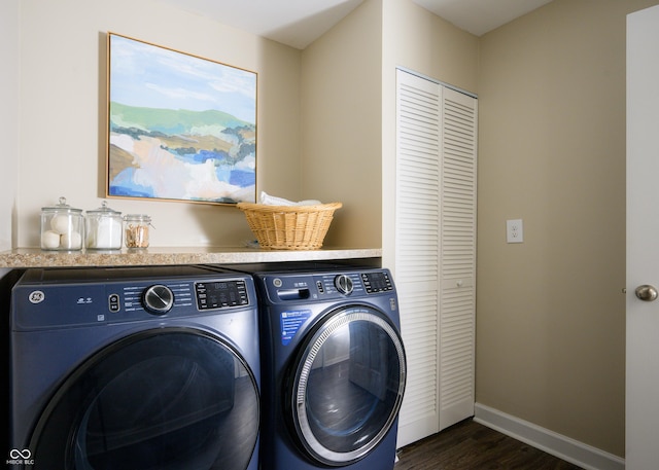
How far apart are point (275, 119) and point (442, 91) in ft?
3.22

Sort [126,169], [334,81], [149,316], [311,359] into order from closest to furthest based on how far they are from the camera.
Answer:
[149,316] < [311,359] < [126,169] < [334,81]

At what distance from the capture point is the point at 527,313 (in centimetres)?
206

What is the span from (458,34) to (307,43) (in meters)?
0.91

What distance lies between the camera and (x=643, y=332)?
4.61 feet

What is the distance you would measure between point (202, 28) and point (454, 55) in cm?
142

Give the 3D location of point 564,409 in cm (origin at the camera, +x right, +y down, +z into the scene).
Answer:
(119, 89, 190)

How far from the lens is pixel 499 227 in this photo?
86.5 inches

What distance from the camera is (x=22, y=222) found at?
1.57m

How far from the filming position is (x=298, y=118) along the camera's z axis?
2.38m

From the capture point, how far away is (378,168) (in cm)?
183

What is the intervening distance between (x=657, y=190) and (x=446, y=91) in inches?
44.4

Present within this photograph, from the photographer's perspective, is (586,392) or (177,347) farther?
(586,392)

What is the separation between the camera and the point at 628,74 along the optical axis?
1.45 meters

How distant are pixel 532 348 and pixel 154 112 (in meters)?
2.33

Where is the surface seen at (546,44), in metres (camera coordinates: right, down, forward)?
(1.16, -1.02, 2.00)

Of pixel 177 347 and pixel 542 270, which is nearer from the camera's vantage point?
pixel 177 347

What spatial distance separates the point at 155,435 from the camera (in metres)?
1.03

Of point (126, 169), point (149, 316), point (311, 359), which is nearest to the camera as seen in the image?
point (149, 316)

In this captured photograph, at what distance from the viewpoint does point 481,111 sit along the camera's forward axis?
2291mm

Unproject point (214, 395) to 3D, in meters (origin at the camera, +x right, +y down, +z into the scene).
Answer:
(-0.34, 0.48, 1.11)

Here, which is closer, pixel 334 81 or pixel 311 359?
pixel 311 359

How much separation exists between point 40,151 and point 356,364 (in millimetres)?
1609
